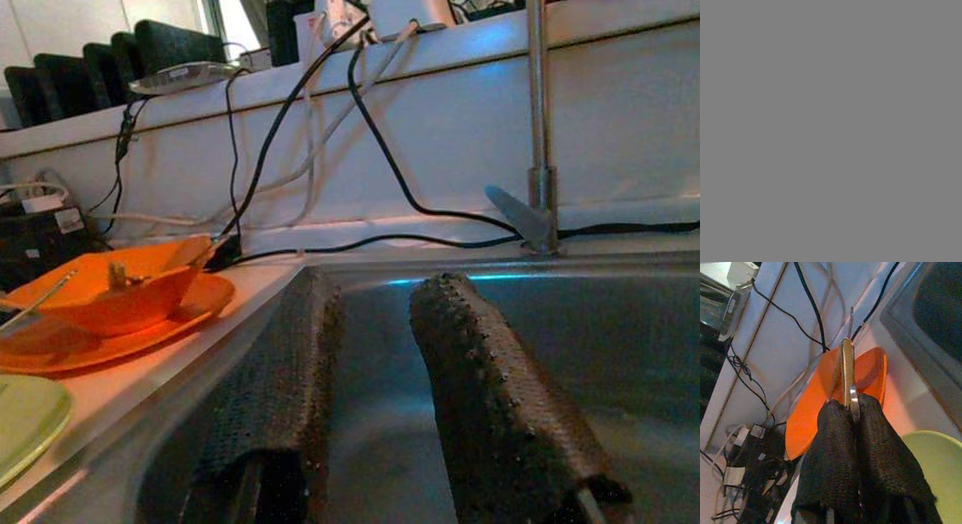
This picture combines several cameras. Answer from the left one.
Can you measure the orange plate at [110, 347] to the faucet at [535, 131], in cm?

43.0

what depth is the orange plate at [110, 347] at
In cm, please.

38.4

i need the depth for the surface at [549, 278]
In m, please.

0.395

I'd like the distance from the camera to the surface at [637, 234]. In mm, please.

433

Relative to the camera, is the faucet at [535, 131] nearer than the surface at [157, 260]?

Yes

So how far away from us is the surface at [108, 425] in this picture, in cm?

28.0

